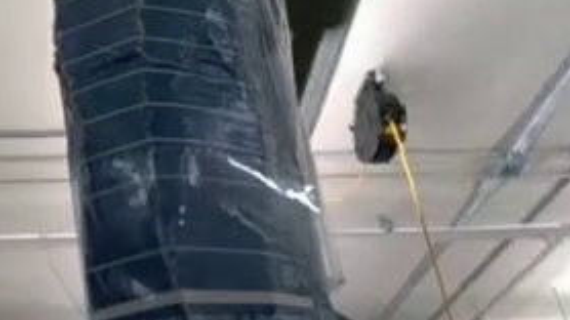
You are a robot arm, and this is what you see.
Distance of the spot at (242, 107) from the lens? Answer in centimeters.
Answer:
about 7.2 cm
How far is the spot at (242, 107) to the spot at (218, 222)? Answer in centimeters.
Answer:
about 1.4 cm
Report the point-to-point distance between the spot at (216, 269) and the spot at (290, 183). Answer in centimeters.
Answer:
about 1.4 cm
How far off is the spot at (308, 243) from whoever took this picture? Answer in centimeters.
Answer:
about 7.2 cm
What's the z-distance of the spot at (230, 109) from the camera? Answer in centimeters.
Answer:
about 7.0 cm
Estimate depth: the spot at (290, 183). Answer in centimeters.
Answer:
about 7.3 cm
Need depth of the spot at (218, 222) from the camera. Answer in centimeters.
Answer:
about 6.5 cm
